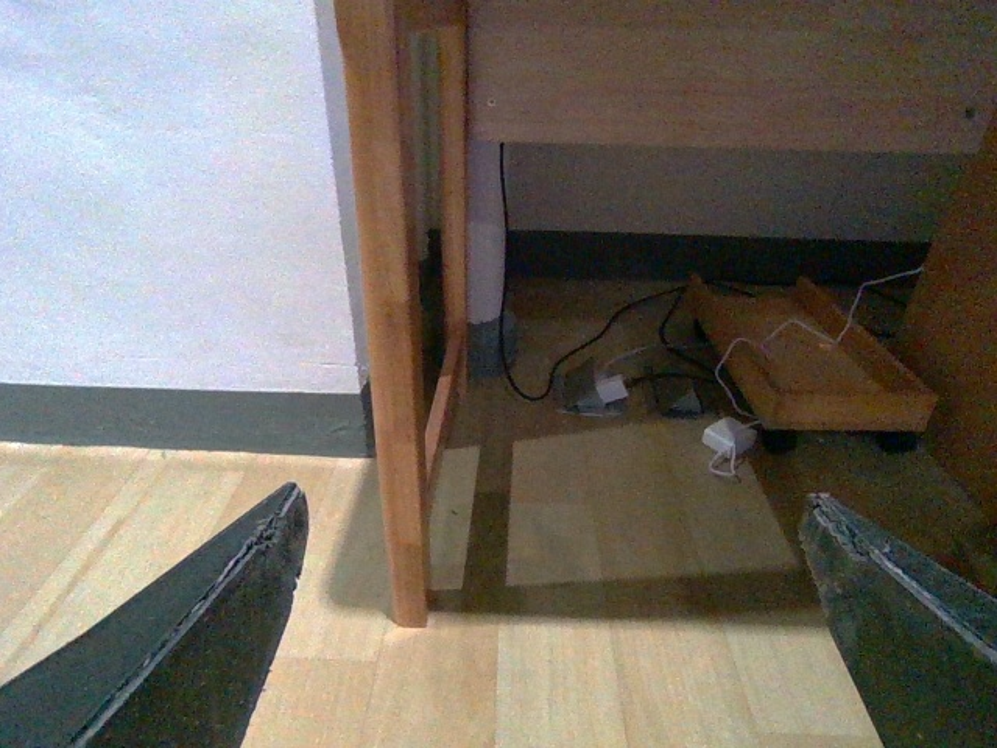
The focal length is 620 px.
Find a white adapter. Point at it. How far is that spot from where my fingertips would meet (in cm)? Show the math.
Where the fingertips would meet: pixel (552, 514), depth ≈ 10.2 cm
White adapter: pixel (728, 437), depth ≈ 94.5 cm
Ahead = object depth - fingertip depth = 94.5 - 10.2 = 84.3 cm
Right of the fingertips ≈ 34.2 cm
Down from the fingertips ≈ 6.1 cm
Straight-line distance = sqrt(ahead^2 + right^2 + down^2) = sqrt(84.3^2 + 34.2^2 + 6.1^2) = 91.2 cm
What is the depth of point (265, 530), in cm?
8.6
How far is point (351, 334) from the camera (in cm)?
82.0
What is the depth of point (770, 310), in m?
1.163
